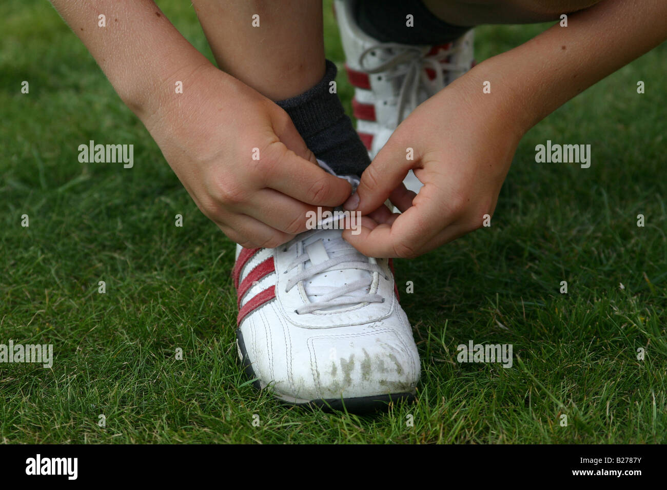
From where the picture was taken, the white sneaker at x=324, y=324 is about 48.6 cm away.
Given the dark grey sock at x=327, y=126 and the spot at pixel x=27, y=149, the farther one from the lens is the spot at pixel x=27, y=149.
The camera is separated from the spot at pixel x=111, y=160 by 75.0 cm.
In this image, the depth of the spot at pixel x=299, y=197 is roughly 47.6 cm.
Straight-line distance, the spot at pixel x=299, y=197 to the spot at pixel x=293, y=197: 0.3 cm.
The distance from the camera to the spot at pixel x=293, y=197 comes out to 47.6 cm.
From the dark grey sock at x=327, y=126 to the white sneaker at x=324, y=324 it is 11.3 cm.
